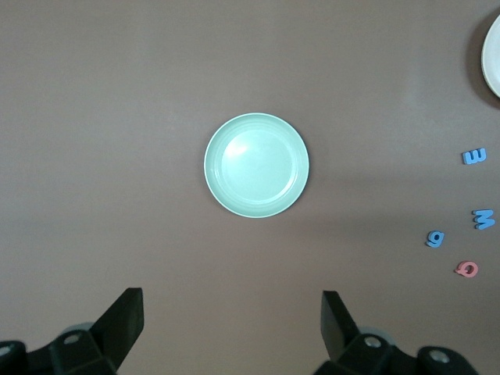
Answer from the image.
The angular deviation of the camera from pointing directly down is 7°.
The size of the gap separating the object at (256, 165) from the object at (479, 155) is 0.298 m.
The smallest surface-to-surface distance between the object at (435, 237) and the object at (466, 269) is 0.060 m.
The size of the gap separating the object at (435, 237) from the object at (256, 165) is 0.268 m.
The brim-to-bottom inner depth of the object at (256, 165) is 0.018 m.
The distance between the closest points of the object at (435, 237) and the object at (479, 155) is 0.138 m.
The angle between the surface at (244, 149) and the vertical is 89°.
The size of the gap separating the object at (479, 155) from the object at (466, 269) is 0.194 m.
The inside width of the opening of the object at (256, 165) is 0.188 m.
